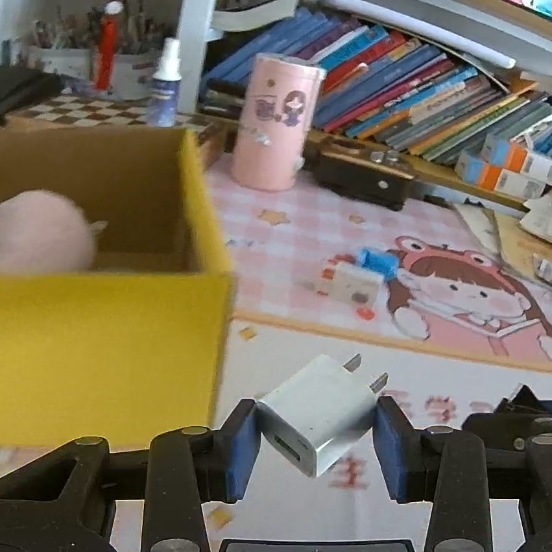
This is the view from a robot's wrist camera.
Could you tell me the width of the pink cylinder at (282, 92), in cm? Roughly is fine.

8 centimeters

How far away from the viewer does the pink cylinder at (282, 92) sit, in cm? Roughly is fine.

52 centimeters

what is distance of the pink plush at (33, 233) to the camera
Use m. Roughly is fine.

0.26 meters

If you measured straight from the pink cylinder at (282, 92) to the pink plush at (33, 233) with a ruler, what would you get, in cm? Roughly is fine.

35 centimeters

